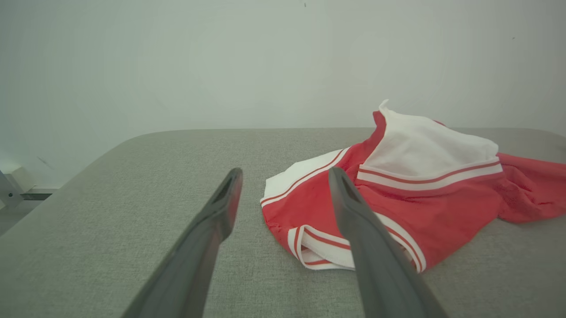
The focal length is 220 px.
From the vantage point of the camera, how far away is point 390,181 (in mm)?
233

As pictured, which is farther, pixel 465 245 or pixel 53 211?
pixel 53 211

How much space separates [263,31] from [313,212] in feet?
1.644

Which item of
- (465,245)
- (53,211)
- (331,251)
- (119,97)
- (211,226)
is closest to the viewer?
(211,226)

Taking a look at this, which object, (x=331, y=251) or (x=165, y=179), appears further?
(x=165, y=179)

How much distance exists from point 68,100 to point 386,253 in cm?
88.6

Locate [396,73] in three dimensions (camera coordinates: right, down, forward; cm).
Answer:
(31.5, -26.2, 57.7)

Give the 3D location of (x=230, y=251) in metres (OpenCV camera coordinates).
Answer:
(-0.051, 0.082, 0.208)

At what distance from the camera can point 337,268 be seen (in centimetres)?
19.2

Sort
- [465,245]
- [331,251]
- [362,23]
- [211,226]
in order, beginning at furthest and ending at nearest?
[362,23], [465,245], [331,251], [211,226]

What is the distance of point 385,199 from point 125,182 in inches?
13.79

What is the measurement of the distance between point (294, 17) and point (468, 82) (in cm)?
52.6

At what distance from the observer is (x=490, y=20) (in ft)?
1.683

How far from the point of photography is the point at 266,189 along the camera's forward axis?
26.5 cm

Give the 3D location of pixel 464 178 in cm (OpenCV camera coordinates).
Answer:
(20.2, 1.2, 22.9)

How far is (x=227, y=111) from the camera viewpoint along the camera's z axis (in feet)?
2.050

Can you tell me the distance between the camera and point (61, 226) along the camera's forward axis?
9.47 inches

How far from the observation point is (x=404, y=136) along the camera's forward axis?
226 mm

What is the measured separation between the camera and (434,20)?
0.515 m

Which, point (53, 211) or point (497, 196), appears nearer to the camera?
point (497, 196)

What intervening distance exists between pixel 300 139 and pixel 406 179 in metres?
0.216

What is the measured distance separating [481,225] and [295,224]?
0.196m

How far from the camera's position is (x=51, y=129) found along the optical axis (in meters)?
0.643
